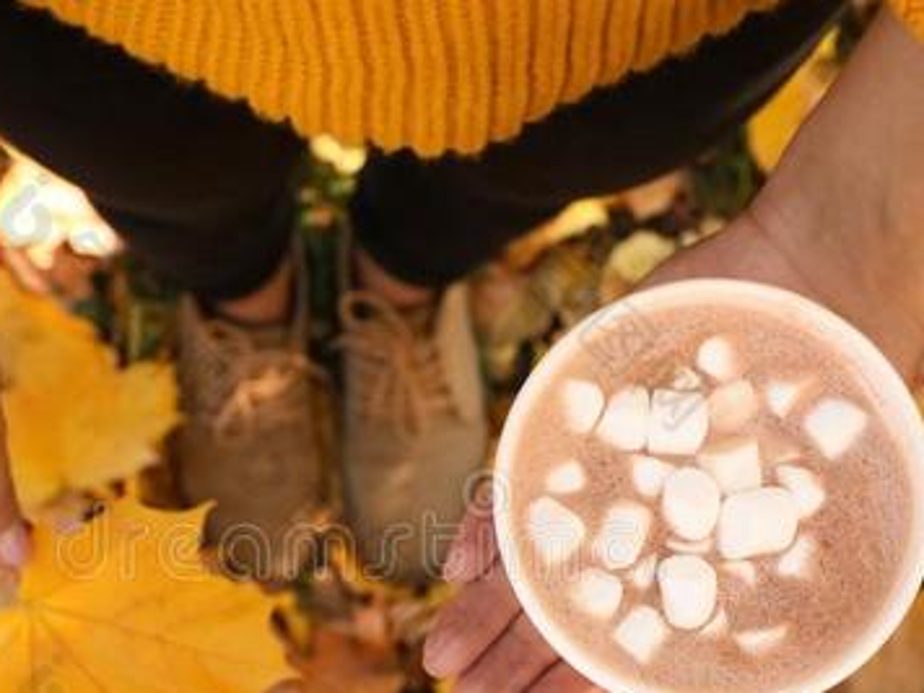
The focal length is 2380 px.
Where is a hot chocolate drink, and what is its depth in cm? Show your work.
Pixel: (715, 499)
Edges: (507, 426), (922, 572)
Span in the image = √((922 - 507)² + (572 - 426)²) = 440 px
True span ≈ 9.0 cm
Distance = focal length · true span / span in the image = 2380 · 9.0 / 440 = 48.7 cm
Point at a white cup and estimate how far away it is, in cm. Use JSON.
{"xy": [883, 403], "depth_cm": 48.4}
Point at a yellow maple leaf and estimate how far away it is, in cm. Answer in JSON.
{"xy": [97, 689], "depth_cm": 58.0}
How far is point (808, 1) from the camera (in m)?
0.516
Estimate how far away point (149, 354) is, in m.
0.738
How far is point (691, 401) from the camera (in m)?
0.488
